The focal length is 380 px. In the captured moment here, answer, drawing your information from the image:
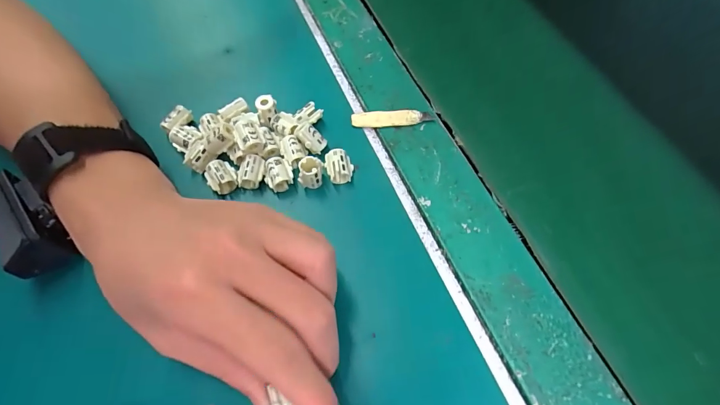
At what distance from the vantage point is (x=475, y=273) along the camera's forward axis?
23.9 centimetres

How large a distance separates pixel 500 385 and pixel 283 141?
0.210 metres

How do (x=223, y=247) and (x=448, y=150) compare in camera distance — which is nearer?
(x=223, y=247)

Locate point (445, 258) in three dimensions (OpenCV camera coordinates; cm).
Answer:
(5.5, 3.6, 24.7)

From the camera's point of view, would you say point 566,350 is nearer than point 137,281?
No

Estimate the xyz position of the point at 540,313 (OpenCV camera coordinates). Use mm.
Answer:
(108, 66, 227)

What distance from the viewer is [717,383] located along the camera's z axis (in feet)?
0.689

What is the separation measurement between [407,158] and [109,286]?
0.654 ft

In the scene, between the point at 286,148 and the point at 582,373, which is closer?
the point at 582,373

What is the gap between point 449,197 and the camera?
0.265 m

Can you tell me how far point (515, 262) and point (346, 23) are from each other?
25.1cm

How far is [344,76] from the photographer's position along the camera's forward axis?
32.0 centimetres

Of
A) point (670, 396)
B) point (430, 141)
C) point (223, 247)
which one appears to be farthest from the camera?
point (430, 141)

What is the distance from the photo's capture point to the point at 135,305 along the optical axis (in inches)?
7.14

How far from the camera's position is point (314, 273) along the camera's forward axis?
0.181 metres

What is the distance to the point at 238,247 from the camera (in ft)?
0.568

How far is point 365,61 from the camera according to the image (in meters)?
0.330

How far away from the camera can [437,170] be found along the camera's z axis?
0.274 metres

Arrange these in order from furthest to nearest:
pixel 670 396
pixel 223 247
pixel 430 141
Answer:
pixel 430 141 > pixel 670 396 > pixel 223 247

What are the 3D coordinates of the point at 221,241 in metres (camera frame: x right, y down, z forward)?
(-0.063, 0.017, 0.173)

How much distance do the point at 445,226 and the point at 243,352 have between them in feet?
0.499

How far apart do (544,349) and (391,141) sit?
0.170 m
